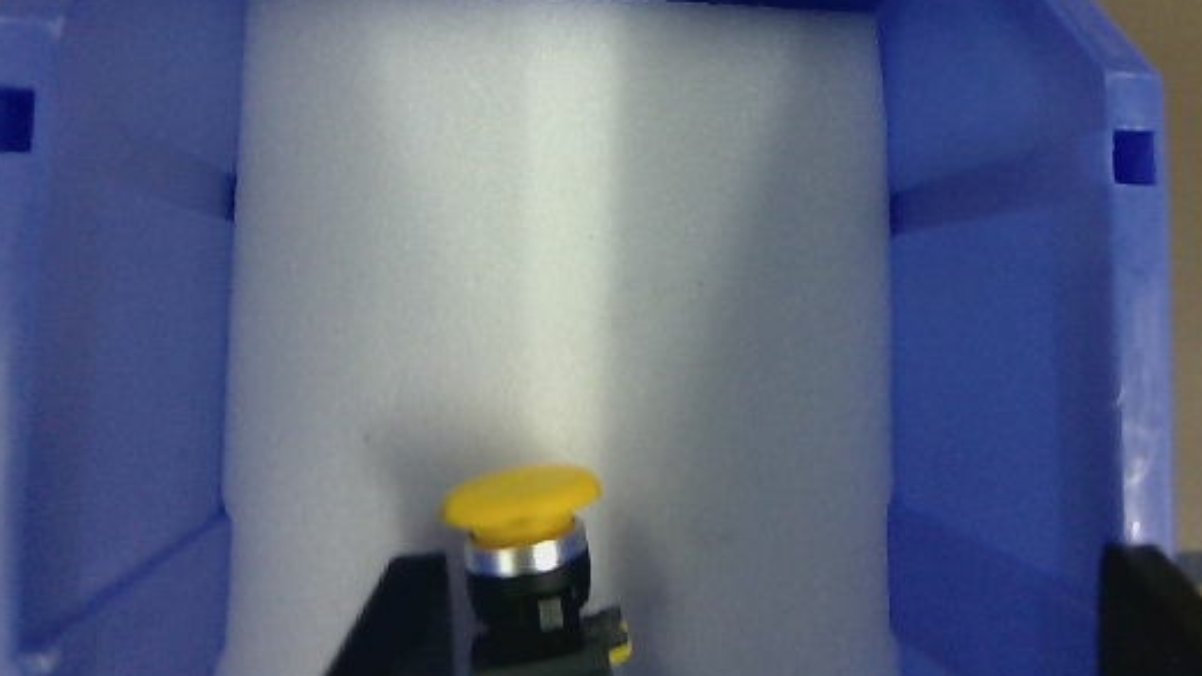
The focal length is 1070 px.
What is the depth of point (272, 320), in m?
0.272
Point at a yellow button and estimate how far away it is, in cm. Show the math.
Pixel: (518, 507)
Opposite edges: (448, 521), (601, 490)
Span in pixels = sqrt((601 - 448)**2 + (521 - 490)**2) = 156 px
Physical span ~ 3.7 cm
Distance from the camera = focal length * physical span / span in pixels = 1070 * 3.7 / 156 = 25.4 cm
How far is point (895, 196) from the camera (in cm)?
29.9
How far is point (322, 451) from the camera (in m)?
0.271
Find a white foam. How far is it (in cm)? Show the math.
Pixel: (550, 226)
Opposite edges: (233, 349), (885, 379)
Span in pixels = sqrt((885 - 233)**2 + (379 - 349)**2) = 653 px
Physical span ~ 17.2 cm
Distance from the camera = focal length * physical span / span in pixels = 1070 * 17.2 / 653 = 28.2 cm
